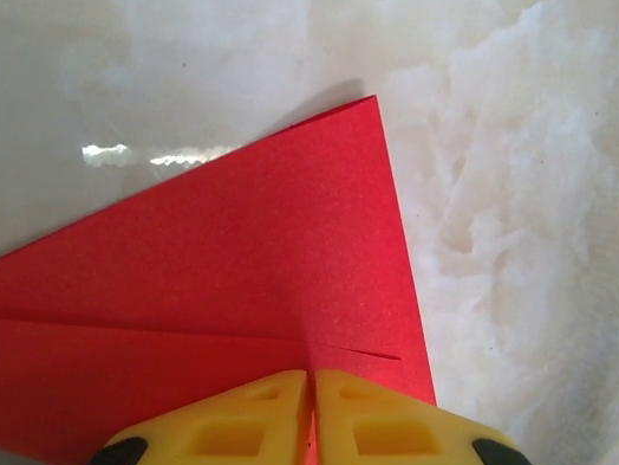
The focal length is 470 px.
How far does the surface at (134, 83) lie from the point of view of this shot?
~6.3 cm
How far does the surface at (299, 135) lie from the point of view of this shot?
~7.9 cm
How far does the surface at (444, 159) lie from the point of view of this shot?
~10.5 cm
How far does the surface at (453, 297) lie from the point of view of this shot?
~11.9 cm
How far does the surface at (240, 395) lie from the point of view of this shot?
~7.8 cm
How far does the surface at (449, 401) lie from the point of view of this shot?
~12.8 cm
